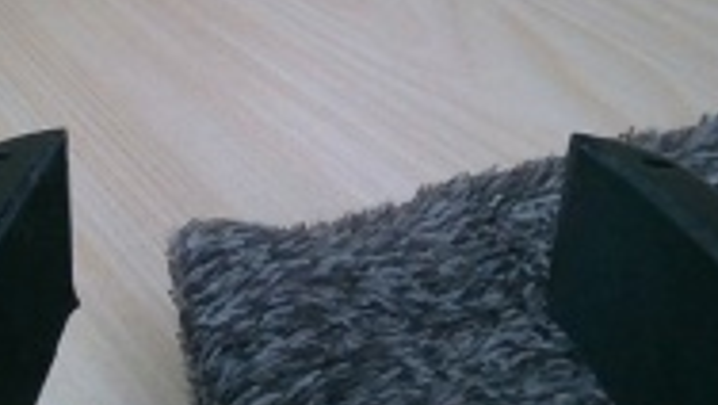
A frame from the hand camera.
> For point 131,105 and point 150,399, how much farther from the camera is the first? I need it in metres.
Roughly 0.045 meters.
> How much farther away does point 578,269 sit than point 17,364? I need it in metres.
Roughly 0.027 meters.
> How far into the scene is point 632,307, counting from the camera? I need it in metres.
Roughly 0.094 meters.
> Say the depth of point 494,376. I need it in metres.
Roughly 0.135 meters.
